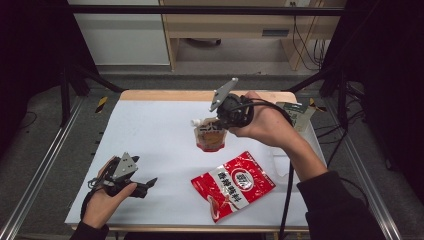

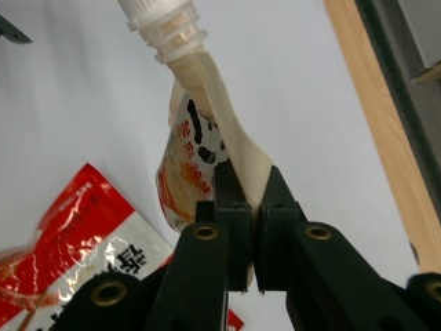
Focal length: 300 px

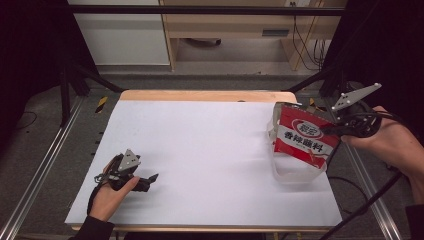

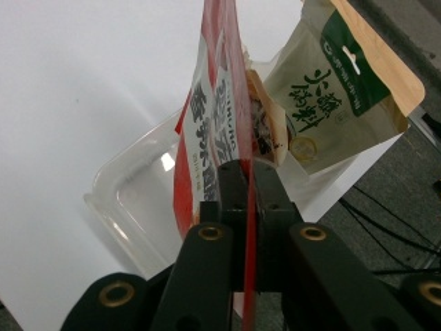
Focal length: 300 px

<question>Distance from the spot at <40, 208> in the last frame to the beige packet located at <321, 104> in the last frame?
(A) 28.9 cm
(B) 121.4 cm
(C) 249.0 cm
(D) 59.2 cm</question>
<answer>A</answer>
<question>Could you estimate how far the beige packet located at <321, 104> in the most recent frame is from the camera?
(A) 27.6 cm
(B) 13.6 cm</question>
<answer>A</answer>
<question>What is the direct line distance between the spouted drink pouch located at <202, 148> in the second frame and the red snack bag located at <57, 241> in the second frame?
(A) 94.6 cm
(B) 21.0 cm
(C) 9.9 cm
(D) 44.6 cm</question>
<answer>B</answer>
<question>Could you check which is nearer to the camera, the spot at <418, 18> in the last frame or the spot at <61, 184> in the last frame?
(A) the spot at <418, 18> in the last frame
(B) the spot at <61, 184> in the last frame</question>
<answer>B</answer>
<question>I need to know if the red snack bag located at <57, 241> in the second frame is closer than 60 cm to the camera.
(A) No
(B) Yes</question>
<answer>B</answer>
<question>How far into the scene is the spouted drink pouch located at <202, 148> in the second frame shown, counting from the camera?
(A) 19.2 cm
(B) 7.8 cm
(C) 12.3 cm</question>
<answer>C</answer>
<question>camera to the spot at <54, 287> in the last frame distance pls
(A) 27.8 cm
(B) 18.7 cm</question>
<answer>A</answer>
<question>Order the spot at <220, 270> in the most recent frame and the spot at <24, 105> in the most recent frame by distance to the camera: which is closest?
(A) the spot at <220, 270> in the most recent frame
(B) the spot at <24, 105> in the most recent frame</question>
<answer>A</answer>
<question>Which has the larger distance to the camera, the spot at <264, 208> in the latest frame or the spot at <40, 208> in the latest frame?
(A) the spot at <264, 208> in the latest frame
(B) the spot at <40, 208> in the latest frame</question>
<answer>B</answer>
